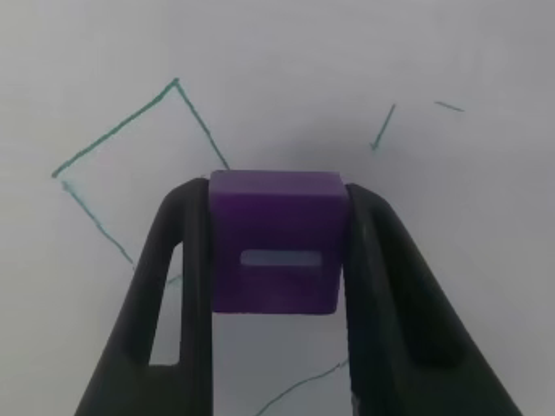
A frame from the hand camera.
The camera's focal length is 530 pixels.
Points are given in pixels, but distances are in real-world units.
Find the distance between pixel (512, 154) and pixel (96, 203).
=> ~4.9 inches
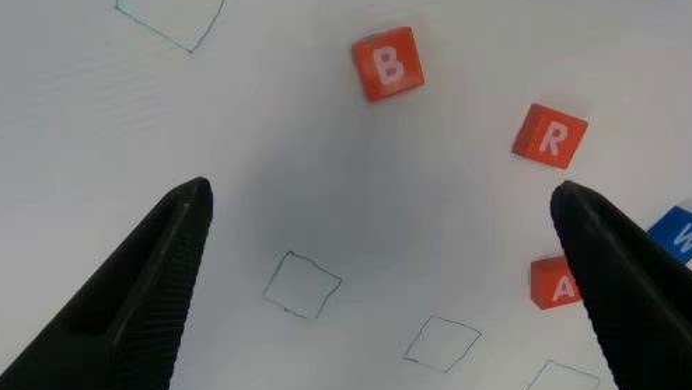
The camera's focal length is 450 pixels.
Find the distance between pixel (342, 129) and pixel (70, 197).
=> ~6.0 inches
